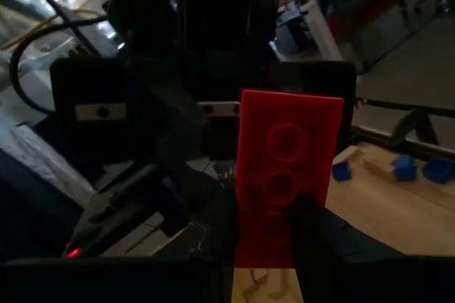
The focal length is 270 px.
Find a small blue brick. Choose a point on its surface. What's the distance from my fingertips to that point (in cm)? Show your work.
Where the fingertips would meet: pixel (264, 199), depth ≈ 10.9 cm
Small blue brick: pixel (440, 168), depth ≈ 41.8 cm
Ahead = object depth − fingertip depth = 41.8 − 10.9 = 30.9 cm
Right of the fingertips ≈ 30.2 cm
Down from the fingertips ≈ 0.6 cm
Distance = √(ahead² + right² + down²) = √(30.9² + 30.2² + 0.6²) = 43.2 cm
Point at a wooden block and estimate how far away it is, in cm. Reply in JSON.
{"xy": [273, 289], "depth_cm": 43.5}
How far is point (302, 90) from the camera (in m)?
0.17
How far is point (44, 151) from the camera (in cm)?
382.4
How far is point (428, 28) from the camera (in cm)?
292.7
